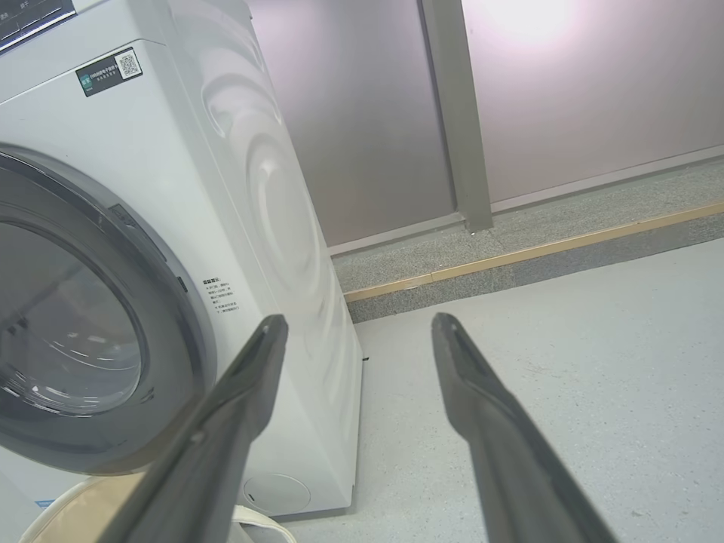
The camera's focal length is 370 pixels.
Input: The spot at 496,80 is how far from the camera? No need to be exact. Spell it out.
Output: forty-six inches
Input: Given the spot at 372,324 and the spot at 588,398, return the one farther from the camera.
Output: the spot at 372,324
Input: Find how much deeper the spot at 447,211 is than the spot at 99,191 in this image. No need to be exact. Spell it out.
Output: thirty-eight inches
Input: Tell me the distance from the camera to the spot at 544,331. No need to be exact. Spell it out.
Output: thirty-six inches
